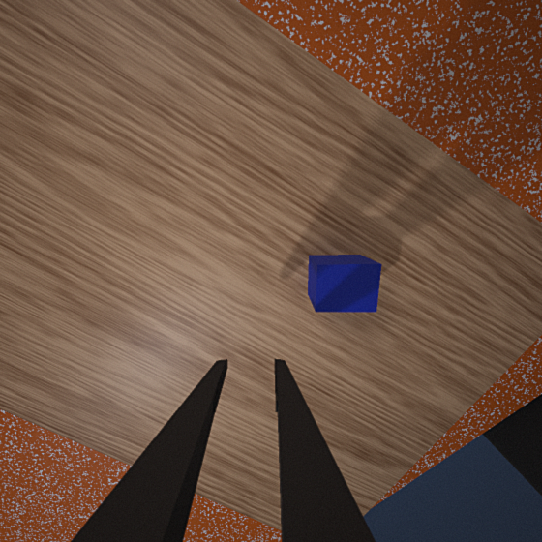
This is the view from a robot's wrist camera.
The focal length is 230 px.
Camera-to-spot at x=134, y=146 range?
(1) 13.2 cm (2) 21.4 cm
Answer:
1
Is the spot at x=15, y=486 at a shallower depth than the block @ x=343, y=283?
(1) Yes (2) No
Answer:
2
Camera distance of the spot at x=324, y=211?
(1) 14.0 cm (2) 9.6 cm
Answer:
1
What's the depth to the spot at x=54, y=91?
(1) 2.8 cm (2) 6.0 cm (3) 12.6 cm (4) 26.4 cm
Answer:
3
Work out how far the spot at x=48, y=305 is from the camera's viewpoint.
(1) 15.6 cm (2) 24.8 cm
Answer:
1
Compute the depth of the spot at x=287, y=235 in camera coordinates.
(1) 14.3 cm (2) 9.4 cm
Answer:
1
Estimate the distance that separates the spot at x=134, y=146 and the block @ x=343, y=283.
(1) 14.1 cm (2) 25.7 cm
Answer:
1
